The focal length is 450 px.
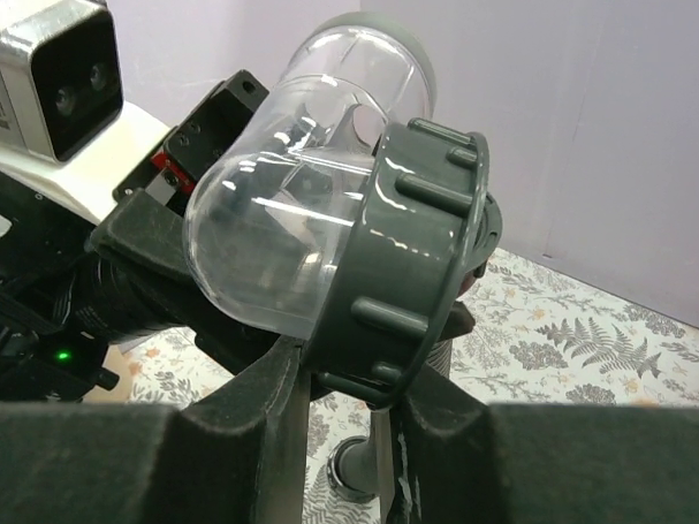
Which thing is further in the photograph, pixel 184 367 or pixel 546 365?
pixel 184 367

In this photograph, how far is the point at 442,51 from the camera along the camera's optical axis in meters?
0.748

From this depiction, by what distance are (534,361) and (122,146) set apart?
0.579 metres

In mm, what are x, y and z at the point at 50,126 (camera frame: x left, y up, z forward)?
(92, 42, 138)

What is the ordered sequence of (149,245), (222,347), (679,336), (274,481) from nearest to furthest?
(274,481) → (149,245) → (222,347) → (679,336)

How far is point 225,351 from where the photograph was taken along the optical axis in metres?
0.159

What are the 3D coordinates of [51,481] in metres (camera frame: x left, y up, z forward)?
(0.021, -0.015, 0.030)

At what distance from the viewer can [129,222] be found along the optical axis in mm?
134

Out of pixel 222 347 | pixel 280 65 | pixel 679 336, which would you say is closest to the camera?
pixel 222 347

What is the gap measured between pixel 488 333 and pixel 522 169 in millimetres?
279

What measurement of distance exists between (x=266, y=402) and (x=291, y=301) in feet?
0.080

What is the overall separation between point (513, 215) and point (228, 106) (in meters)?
0.687

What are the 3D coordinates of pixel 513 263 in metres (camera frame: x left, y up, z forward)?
(-0.282, -0.002, 0.780)

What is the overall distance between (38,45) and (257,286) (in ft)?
0.322

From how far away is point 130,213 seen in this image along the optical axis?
135 millimetres

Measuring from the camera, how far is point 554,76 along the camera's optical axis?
2.094 ft

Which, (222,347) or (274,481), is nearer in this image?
(274,481)

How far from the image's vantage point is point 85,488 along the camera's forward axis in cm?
3.0

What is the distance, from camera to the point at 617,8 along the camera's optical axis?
55.0 cm

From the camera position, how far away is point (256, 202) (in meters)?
0.096

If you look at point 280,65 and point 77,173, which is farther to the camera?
point 280,65

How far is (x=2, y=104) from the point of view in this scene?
0.134m

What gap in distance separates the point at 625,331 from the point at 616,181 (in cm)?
21.2
